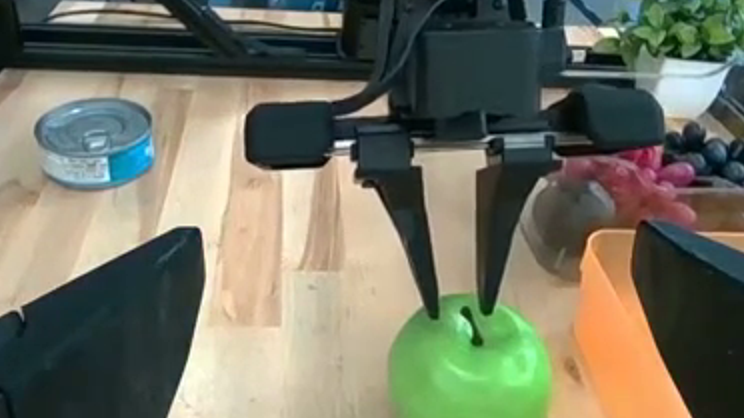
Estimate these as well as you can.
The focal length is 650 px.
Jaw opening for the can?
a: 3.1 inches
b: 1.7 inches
a

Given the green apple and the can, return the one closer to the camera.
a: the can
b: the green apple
b

